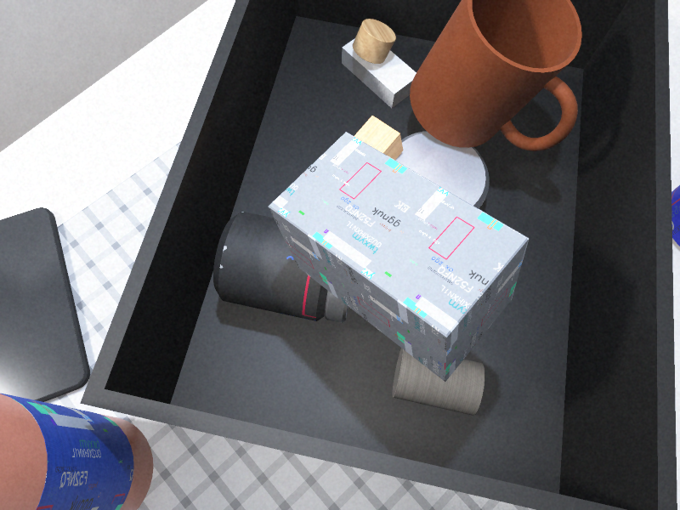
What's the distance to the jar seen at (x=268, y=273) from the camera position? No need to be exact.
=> Roughly 35 centimeters from the viewpoint.
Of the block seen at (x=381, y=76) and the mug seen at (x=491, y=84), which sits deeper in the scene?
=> The block, by depth.
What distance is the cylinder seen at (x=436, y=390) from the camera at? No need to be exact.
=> Maybe 36 centimeters.
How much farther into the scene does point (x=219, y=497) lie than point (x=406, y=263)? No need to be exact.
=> Estimated 11 centimeters.
